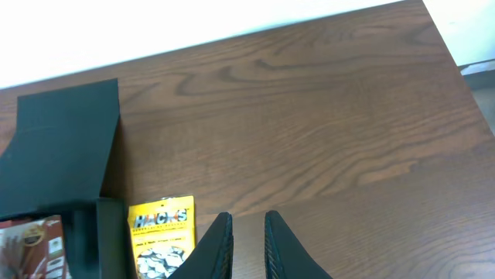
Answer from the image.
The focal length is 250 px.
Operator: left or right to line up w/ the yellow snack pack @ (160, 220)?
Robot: left
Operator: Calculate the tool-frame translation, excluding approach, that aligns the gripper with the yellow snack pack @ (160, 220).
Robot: left 0.145m and down 0.230m
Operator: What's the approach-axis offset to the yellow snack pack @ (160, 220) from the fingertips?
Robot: 0.253m
